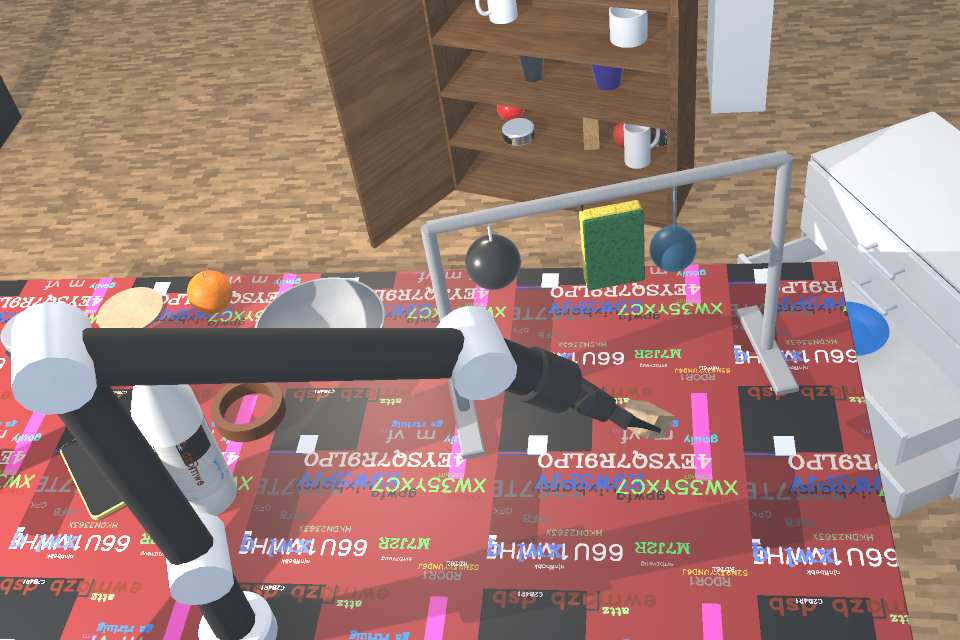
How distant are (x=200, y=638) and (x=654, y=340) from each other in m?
0.72

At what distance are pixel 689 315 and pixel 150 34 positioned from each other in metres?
2.92

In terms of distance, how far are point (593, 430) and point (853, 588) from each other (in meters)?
0.37

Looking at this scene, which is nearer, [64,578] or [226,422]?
[64,578]

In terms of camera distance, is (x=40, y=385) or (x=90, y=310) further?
(x=90, y=310)

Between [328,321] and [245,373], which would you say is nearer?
[245,373]

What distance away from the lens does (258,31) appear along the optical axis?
12.296 ft

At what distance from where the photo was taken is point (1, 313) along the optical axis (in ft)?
5.63

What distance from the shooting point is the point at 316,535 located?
4.390 feet

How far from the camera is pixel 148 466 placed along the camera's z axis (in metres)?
0.99

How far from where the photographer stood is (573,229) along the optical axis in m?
2.79

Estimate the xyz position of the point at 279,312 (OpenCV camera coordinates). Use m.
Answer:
(-0.297, -0.011, 1.577)

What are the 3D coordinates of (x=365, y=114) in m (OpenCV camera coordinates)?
(-0.279, -0.500, 2.590)

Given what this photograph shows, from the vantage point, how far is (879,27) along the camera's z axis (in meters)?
3.29

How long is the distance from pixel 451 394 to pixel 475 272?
269mm

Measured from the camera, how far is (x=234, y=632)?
3.923ft

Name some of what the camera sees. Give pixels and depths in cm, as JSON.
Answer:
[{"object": "coaster", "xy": [131, 309], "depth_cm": 167.9}, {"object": "sponge", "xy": [613, 245], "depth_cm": 125.1}]

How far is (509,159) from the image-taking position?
9.904 ft
